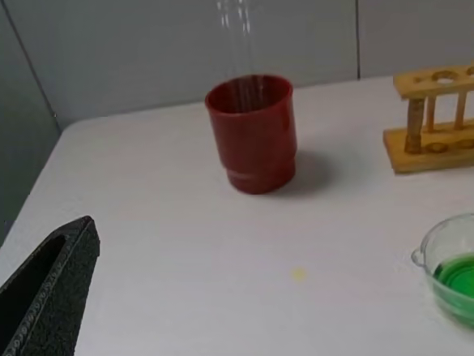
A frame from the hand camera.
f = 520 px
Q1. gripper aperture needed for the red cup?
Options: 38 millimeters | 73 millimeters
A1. 73 millimeters

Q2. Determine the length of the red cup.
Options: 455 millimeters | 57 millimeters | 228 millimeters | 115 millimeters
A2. 115 millimeters

